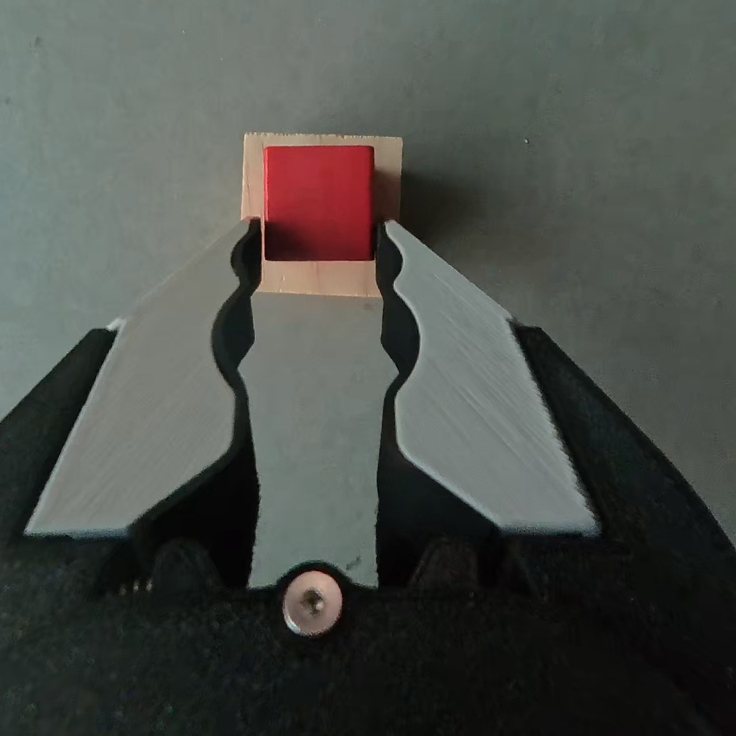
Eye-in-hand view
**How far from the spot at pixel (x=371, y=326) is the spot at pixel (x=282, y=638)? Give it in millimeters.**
Roughly 167 millimeters.

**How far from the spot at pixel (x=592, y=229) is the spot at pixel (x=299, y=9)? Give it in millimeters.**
Roughly 150 millimeters.

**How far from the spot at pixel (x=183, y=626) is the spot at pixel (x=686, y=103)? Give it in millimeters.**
Roughly 246 millimeters.

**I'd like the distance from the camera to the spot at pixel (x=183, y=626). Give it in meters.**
Roughly 0.05 meters.

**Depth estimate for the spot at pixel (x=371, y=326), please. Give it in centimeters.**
Roughly 21 centimeters.

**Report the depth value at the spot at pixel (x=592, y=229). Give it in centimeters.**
Roughly 21 centimeters.

